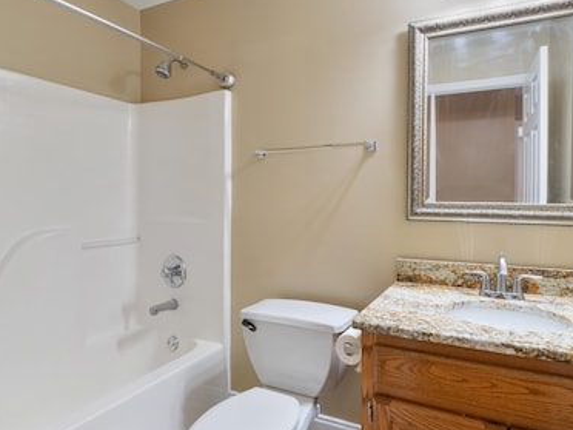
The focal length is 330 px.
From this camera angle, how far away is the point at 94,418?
132 cm

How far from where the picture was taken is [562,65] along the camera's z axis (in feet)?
3.29

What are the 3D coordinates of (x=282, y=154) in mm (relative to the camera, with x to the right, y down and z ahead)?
(10, -307, 1657)

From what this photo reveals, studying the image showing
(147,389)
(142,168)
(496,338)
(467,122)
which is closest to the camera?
(496,338)

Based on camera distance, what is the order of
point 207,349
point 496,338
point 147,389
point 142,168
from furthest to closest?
1. point 142,168
2. point 207,349
3. point 147,389
4. point 496,338

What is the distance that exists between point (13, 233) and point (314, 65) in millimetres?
1570

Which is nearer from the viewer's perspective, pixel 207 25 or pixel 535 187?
pixel 535 187

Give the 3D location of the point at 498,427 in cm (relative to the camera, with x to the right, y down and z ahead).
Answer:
(54, 53, 77)

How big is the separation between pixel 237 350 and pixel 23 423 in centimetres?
92

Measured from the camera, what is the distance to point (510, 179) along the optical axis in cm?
111

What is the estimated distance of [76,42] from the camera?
1.96 metres

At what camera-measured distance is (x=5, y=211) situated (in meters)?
1.71

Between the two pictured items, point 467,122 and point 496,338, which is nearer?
point 496,338

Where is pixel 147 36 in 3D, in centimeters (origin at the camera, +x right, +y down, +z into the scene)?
(-82, -113, 218)

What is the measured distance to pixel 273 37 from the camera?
1664 mm

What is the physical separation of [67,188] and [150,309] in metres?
0.75

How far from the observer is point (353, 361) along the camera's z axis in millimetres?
1099

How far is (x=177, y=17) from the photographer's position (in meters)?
2.02

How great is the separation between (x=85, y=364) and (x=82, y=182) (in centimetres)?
93

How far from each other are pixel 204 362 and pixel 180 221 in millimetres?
752

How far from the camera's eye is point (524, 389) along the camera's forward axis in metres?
0.74

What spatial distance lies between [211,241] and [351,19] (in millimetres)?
1312

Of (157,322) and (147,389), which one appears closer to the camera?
(147,389)
